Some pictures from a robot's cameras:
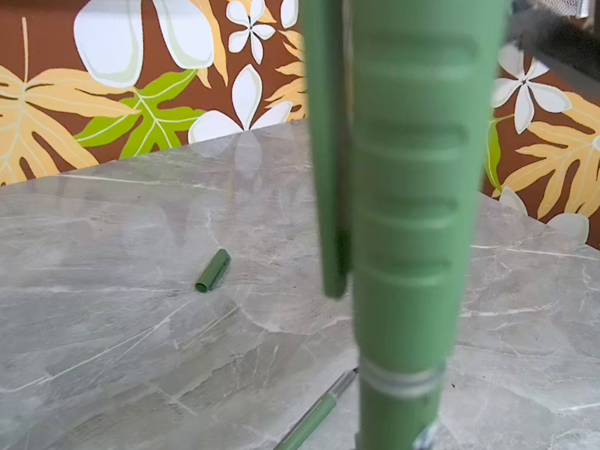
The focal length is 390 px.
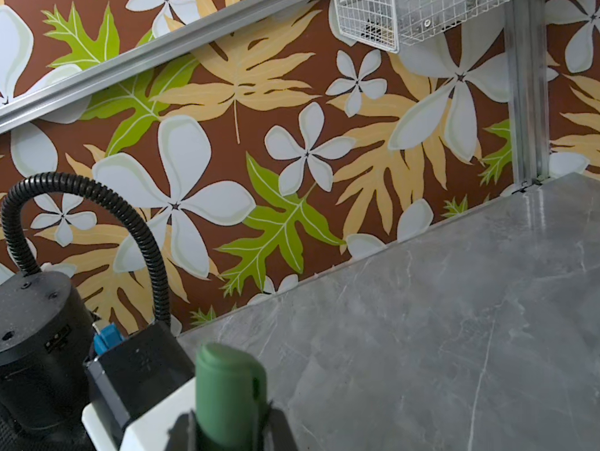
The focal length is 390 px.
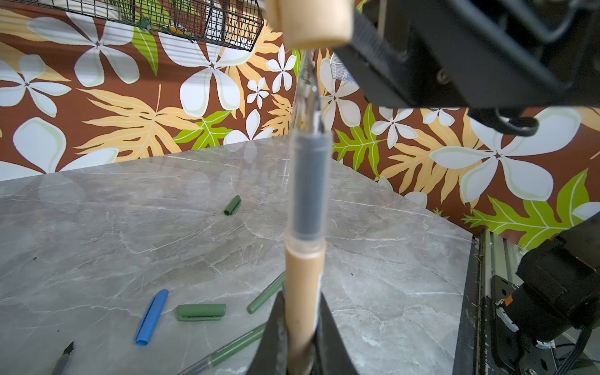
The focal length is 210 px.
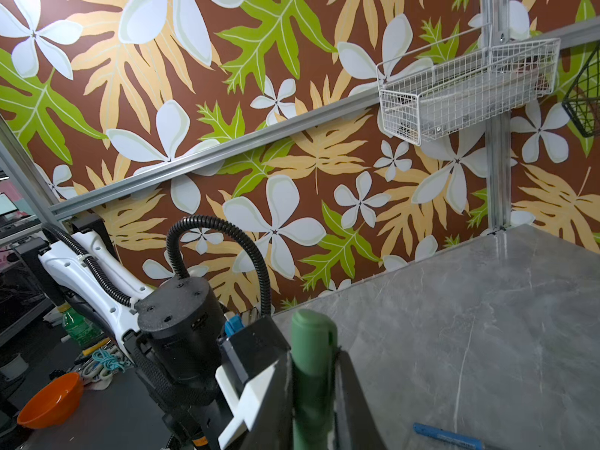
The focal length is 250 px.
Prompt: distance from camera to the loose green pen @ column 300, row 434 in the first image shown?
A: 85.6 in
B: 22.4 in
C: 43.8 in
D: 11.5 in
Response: D

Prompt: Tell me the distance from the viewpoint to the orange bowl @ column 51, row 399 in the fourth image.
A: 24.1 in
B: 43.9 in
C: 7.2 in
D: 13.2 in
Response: A

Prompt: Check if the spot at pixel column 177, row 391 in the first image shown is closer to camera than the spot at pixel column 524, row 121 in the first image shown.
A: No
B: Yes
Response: B

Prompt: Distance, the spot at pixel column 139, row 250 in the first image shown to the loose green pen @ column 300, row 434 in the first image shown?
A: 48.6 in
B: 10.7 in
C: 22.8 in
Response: B

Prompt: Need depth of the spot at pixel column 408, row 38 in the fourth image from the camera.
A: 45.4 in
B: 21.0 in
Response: B

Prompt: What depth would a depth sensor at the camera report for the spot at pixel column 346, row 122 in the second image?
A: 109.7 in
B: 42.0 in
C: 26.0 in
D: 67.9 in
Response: C

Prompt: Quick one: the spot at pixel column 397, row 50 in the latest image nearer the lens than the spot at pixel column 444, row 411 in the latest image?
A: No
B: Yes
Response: A

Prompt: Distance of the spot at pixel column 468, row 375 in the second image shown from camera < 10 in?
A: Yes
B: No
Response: B

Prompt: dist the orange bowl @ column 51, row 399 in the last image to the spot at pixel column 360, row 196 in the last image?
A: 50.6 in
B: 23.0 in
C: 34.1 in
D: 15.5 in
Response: C

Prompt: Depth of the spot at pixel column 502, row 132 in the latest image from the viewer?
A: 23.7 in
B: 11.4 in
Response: A

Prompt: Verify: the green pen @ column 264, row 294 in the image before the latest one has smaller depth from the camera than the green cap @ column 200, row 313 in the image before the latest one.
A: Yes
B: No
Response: B

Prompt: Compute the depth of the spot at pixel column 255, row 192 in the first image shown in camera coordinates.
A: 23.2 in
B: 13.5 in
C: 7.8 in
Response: A

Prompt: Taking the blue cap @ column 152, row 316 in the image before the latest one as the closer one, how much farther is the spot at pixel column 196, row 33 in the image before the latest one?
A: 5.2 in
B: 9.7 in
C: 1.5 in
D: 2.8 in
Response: B

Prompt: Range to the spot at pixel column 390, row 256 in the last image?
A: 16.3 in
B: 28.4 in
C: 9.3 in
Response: B

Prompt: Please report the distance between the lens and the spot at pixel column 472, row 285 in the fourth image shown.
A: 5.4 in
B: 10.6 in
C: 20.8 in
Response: C

